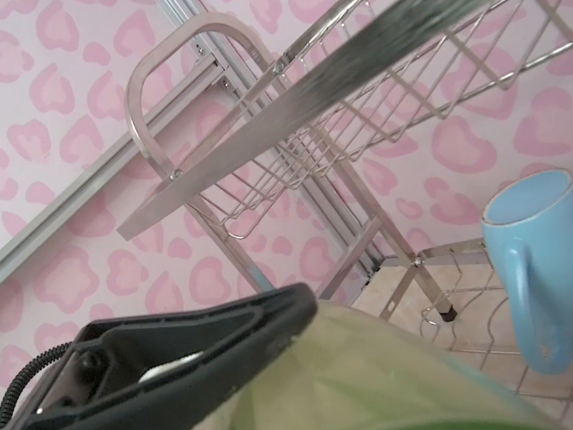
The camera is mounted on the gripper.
<question>how much behind the point at 481,105 is the point at 120,91
Report lengths in inches.</question>
<answer>around 4.5 inches</answer>
<question>The point at 45,5 — depth? Report lengths in inches.</question>
<answer>around 23.0 inches</answer>
<question>Give the depth of the point at 556,250 relative to the camera. Report lengths in inches.</question>
<answer>around 12.7 inches</answer>
<question>What is the distance between the camera and the point at 178,90? Report lengths in inches.</question>
<answer>around 25.0 inches</answer>
<question>Which of these two is further from the camera: the point at 373,263, the point at 60,234?</question>
<answer>the point at 373,263</answer>
<question>How far apart, point to point, are the point at 120,91 and the point at 556,250? Report lengths in inches.</question>
<answer>around 21.5 inches</answer>
